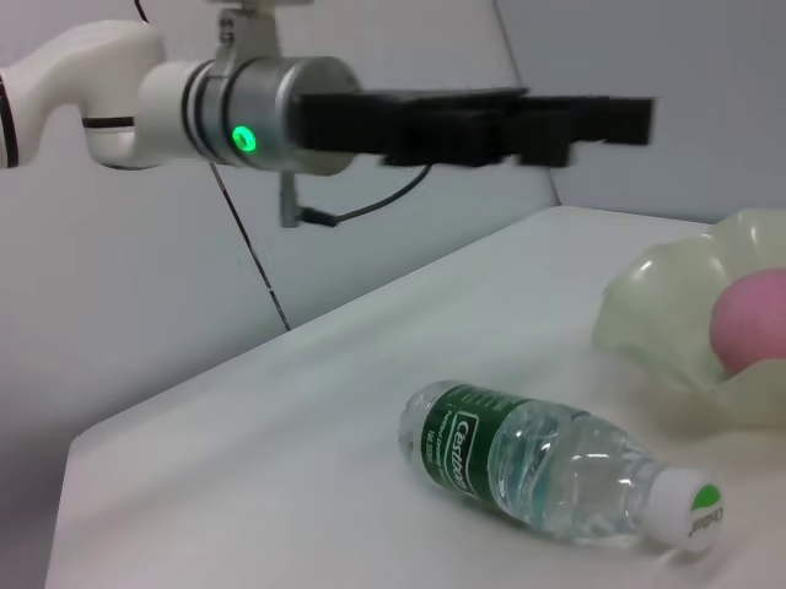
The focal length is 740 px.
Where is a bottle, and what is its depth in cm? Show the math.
Location: (547, 463)
Edges: (534, 528), (587, 413)
Size in the image = √((587 - 534)² + (528 - 413)²) = 127 px
True size ≈ 5.9 cm
Distance = focal length × true size / size in the image = 740 × 5.9 / 127 = 34.4 cm
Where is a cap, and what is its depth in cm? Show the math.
Location: (683, 512)
Edges: (673, 546), (698, 471)
Size in the image = √((698 - 673)² + (546 - 471)²) = 79 px
True size ≈ 3.2 cm
Distance = focal length × true size / size in the image = 740 × 3.2 / 79 = 30.0 cm
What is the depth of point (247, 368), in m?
0.75
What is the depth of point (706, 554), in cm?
32.2
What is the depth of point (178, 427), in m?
0.67
